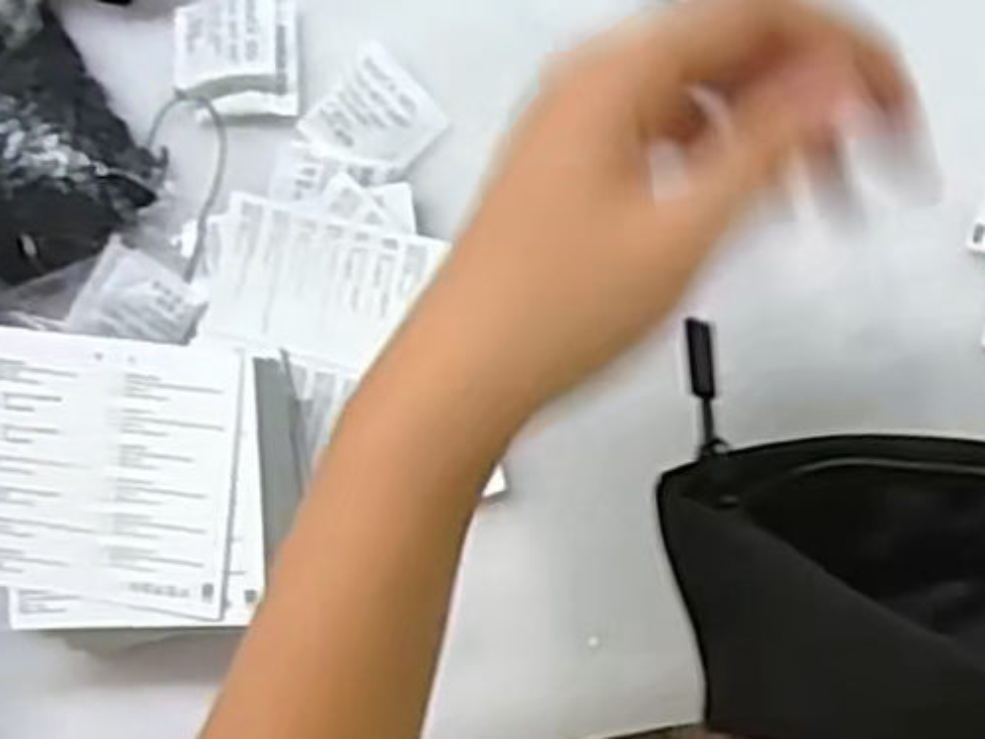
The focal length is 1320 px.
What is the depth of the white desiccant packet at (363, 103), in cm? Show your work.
Edges: (396, 59), (315, 152)
Real size ≈ 4.3 cm
Size in the image = sqrt((396 - 315)^2 + (152 - 59)^2) = 123 px
Distance from the camera = focal length * real size / size in the image = 1320 * 4.3 / 123 = 46.1 cm
